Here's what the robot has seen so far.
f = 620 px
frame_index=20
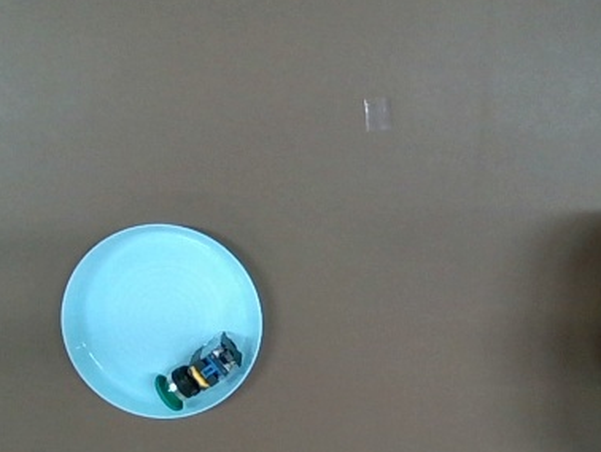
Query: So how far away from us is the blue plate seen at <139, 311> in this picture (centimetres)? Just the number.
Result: 57.7
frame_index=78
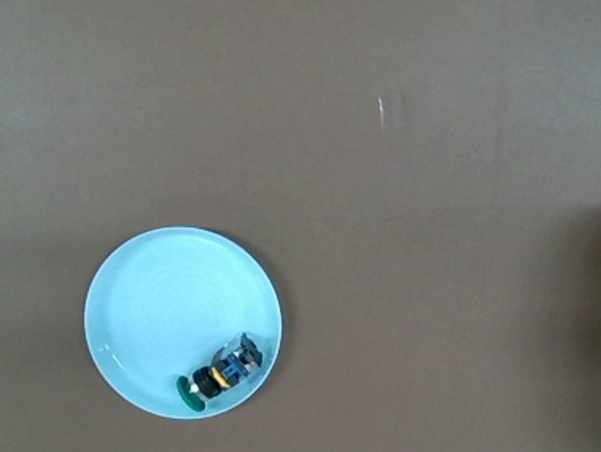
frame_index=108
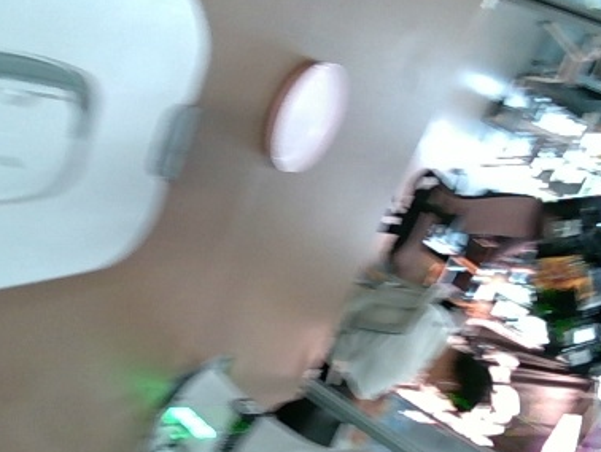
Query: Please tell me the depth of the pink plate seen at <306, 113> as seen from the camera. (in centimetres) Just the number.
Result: 99.1
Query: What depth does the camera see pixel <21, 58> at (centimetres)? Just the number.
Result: 36.6
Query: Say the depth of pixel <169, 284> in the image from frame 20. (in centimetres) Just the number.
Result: 57.4
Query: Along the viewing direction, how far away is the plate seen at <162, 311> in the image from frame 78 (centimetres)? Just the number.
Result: 58.4
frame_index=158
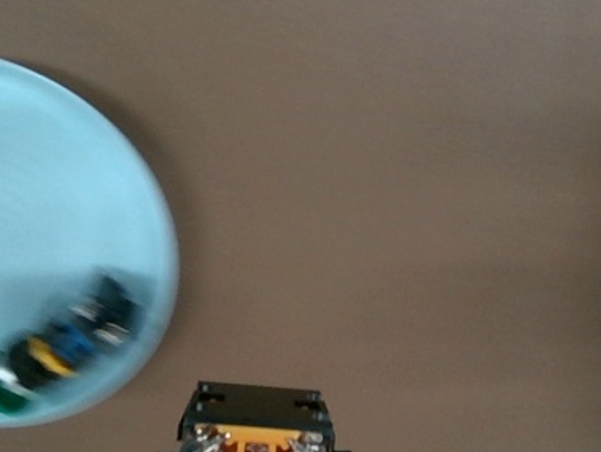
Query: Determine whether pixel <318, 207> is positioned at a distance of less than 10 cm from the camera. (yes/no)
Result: No
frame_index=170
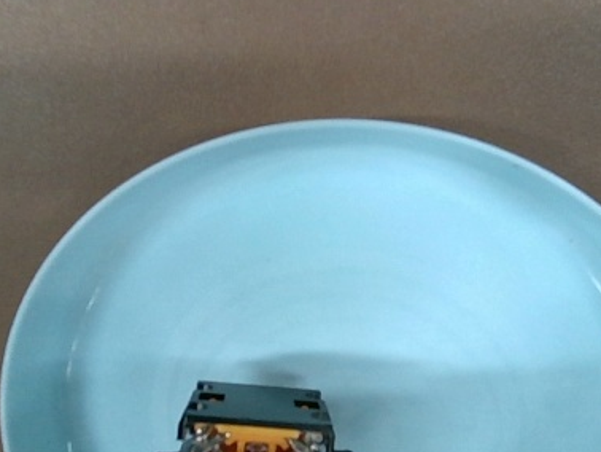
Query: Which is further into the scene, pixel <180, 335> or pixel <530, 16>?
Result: pixel <180, 335>
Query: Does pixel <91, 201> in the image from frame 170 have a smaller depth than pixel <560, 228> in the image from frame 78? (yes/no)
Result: Yes
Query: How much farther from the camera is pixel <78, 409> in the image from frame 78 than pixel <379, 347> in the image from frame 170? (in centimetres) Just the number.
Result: 43.4
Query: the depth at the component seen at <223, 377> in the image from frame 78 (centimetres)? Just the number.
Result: 55.2
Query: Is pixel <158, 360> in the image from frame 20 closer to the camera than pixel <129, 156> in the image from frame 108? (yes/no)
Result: No
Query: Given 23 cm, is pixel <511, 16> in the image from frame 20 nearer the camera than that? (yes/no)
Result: No
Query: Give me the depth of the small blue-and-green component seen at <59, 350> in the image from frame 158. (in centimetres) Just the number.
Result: 28.5
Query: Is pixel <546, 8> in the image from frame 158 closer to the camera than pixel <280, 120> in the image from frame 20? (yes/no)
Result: Yes
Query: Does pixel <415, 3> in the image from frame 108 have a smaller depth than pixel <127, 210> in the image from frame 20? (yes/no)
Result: No
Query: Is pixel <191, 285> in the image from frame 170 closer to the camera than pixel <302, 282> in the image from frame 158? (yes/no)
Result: Yes
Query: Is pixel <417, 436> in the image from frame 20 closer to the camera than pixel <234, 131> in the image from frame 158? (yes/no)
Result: No
